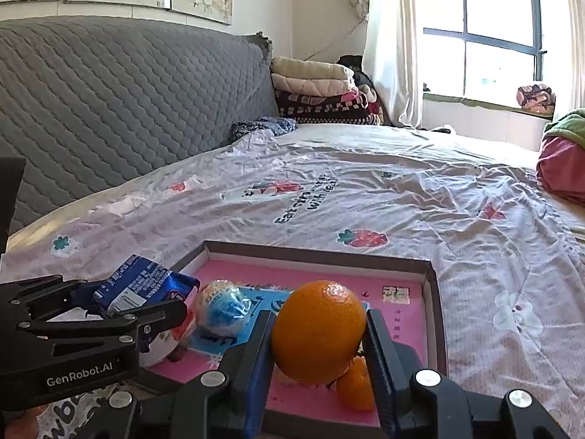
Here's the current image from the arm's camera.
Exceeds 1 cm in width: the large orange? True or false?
true
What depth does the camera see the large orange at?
approx. 9.5 cm
